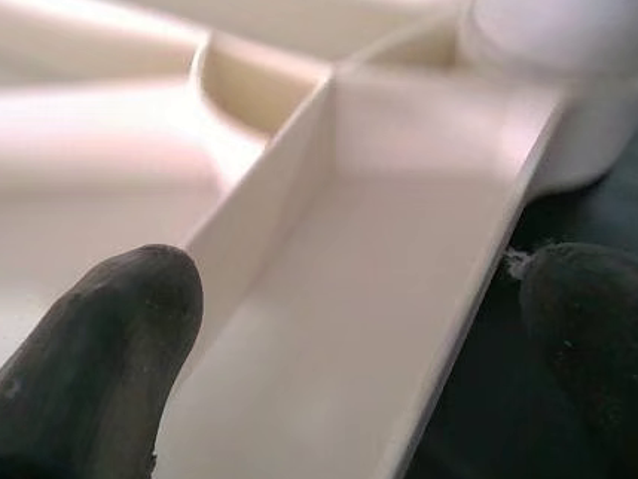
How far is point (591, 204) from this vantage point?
19.8cm

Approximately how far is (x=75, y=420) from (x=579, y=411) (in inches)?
2.64

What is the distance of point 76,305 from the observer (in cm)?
7.1

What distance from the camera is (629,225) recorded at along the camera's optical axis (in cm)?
19.2

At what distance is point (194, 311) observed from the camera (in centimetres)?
9.8

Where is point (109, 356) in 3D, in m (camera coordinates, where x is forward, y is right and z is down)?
(0.067, -0.023, 0.013)

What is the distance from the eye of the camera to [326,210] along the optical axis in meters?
0.170

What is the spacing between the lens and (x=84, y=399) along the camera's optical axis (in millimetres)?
61

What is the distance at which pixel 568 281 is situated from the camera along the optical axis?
89mm

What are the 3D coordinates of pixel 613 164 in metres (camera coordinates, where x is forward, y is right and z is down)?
(0.209, 0.102, -0.026)

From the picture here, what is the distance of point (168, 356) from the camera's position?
0.086 metres

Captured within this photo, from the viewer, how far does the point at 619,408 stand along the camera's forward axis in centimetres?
7.5

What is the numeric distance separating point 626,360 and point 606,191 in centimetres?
14.4

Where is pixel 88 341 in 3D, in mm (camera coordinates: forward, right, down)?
(66, -25, 11)
